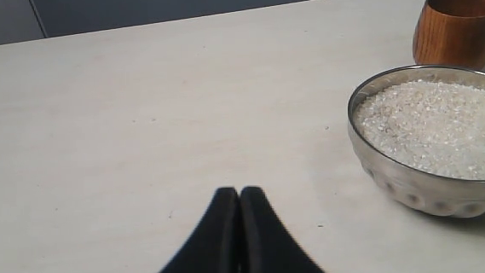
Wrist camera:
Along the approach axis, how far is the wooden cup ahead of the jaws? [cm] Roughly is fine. 30
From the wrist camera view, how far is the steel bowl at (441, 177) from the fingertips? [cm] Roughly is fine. 19
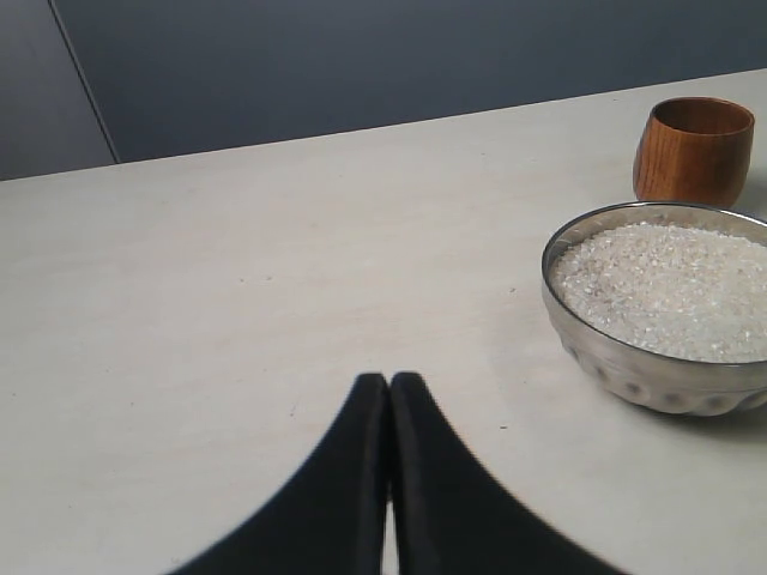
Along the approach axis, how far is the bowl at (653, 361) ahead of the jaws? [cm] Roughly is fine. 13
